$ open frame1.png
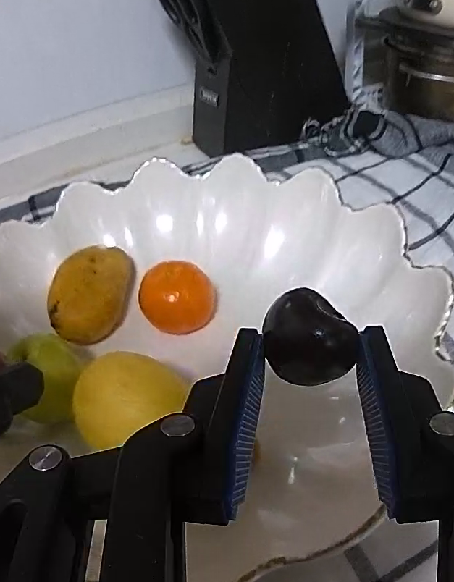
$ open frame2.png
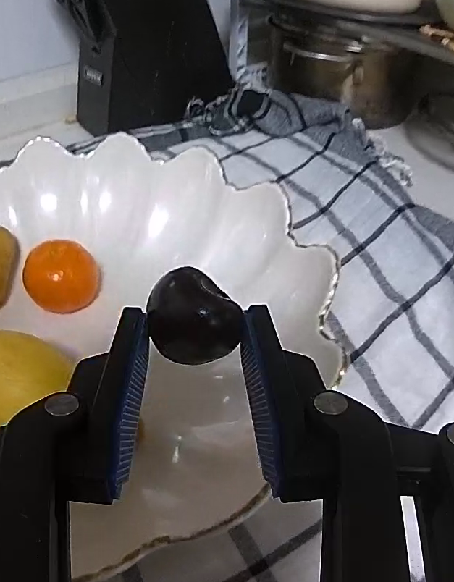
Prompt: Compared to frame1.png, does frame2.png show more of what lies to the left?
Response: no

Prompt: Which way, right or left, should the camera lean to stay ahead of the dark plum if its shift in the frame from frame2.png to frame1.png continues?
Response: right

